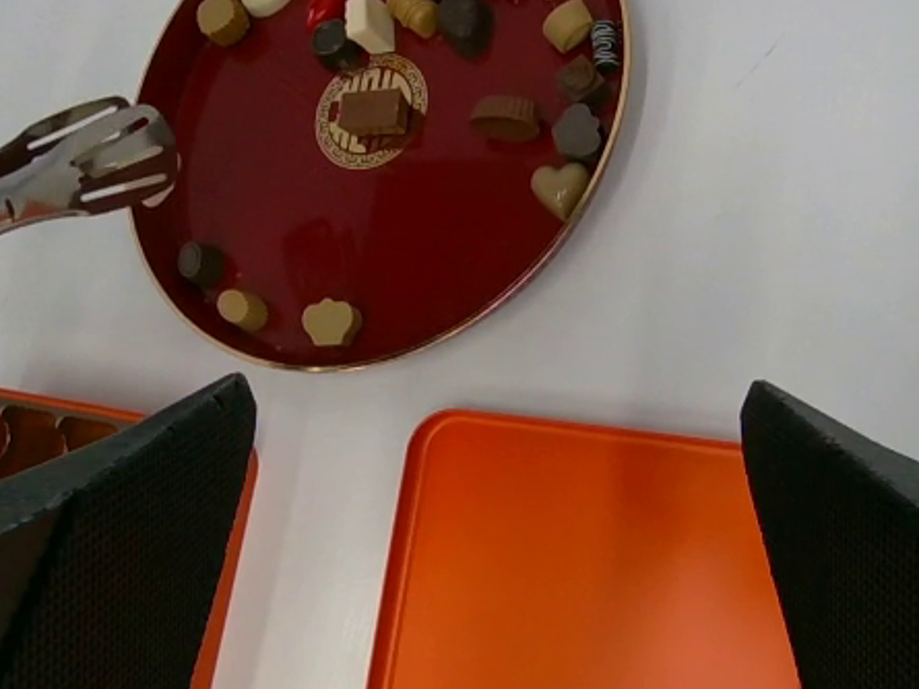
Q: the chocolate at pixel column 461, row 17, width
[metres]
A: approximately 0.03 metres
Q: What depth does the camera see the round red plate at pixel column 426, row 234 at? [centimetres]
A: approximately 42 centimetres
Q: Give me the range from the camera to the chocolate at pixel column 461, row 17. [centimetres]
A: approximately 42 centimetres
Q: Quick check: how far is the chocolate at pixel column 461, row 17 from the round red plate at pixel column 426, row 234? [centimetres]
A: approximately 12 centimetres
